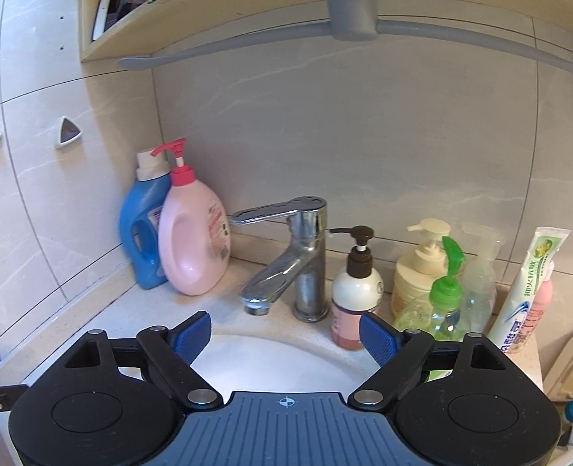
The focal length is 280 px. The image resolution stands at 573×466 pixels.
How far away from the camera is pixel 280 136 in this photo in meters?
0.396

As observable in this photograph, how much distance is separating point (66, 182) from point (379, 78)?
47.1 cm

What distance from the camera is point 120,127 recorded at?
41.2 centimetres

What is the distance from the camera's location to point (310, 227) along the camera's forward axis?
317 millimetres

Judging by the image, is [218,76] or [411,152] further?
[218,76]

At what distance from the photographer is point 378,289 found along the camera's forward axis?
0.959ft

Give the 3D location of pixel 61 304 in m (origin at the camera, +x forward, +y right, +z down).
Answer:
(0.346, -0.372, 0.111)

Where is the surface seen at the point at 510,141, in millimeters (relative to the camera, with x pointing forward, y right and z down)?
(249, 270, -115)

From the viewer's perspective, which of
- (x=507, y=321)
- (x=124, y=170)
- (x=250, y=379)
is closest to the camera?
(x=507, y=321)

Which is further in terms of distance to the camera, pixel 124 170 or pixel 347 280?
pixel 124 170

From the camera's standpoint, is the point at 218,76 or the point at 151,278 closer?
the point at 218,76

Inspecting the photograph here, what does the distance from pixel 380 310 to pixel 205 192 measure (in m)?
0.313

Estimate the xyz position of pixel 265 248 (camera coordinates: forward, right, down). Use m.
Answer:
(0.496, -0.036, 0.027)

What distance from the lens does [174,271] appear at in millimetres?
383

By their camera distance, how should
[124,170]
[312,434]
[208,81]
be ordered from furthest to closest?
[124,170] > [208,81] > [312,434]

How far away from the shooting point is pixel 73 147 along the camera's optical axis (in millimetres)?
339

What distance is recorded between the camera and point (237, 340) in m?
0.382

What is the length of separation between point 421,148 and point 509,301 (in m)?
0.207

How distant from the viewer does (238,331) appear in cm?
37.8

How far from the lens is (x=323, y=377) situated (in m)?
0.341

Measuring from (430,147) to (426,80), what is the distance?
8.5cm

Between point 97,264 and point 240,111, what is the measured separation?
1.157 ft

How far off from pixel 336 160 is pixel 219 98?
0.698 feet
